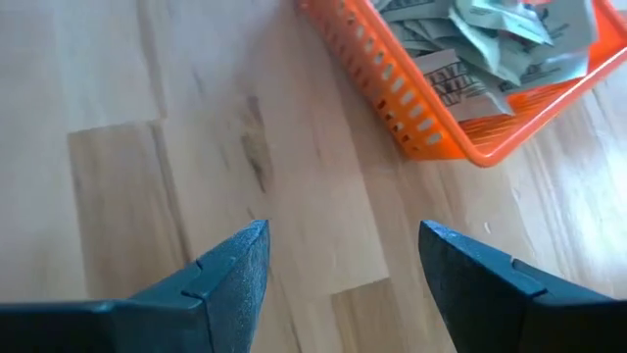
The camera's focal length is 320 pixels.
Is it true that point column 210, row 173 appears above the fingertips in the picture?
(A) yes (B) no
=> A
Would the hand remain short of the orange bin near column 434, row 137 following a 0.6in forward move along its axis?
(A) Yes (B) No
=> A
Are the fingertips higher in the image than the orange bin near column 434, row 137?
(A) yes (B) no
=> B
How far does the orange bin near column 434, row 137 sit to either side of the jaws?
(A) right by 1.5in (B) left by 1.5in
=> A
